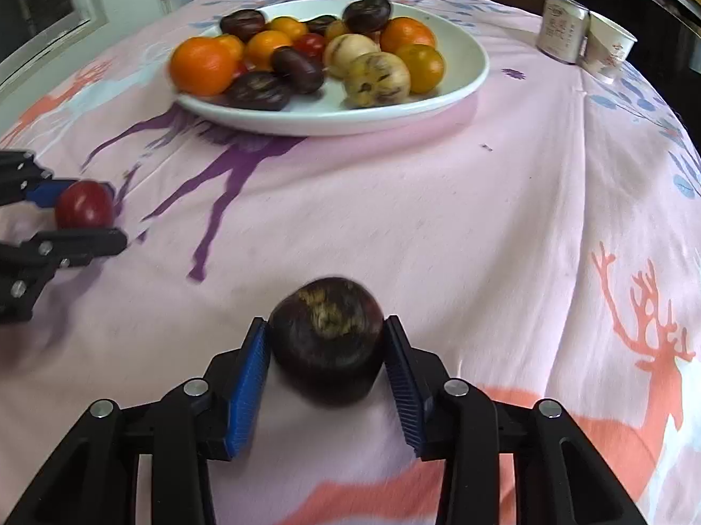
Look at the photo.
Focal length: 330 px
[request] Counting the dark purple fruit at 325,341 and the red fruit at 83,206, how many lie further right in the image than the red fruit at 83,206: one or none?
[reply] One.
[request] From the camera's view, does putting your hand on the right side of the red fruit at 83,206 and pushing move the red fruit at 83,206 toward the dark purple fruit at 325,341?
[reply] No.
